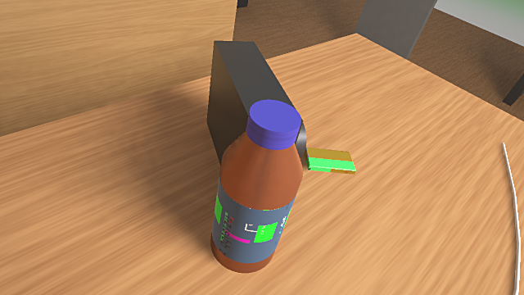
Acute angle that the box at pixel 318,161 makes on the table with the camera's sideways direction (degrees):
3
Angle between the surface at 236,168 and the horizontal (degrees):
62
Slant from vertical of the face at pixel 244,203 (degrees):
1
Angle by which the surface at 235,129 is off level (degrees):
90
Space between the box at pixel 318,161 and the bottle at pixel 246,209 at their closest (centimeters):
9
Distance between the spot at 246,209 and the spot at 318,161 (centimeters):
17
